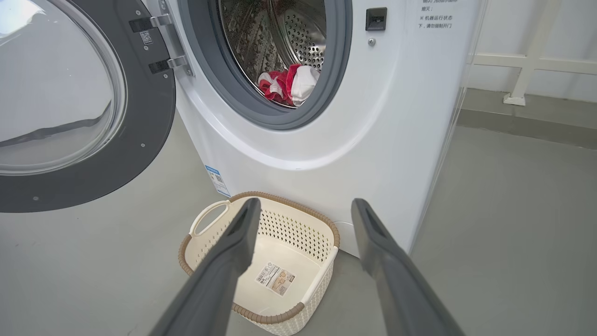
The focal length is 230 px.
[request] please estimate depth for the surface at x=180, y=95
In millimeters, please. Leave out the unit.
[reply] 544
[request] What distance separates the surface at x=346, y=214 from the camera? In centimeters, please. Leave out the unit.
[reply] 45.2
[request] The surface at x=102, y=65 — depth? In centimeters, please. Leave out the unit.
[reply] 38.7
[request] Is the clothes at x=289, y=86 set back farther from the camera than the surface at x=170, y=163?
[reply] No
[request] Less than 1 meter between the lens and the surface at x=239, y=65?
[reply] Yes
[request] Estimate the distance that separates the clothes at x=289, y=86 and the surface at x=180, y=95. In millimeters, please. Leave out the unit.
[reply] 271
